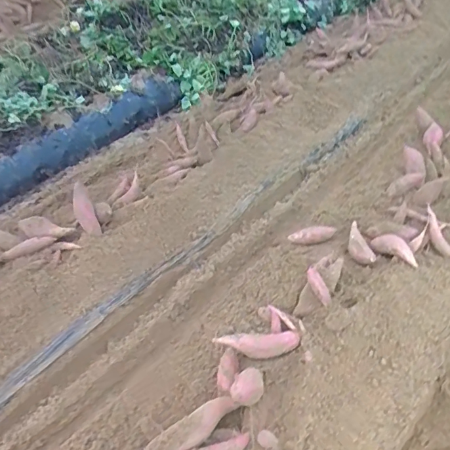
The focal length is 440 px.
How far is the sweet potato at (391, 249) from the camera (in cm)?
158.0
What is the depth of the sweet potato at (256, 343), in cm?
133.4
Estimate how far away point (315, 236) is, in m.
1.734
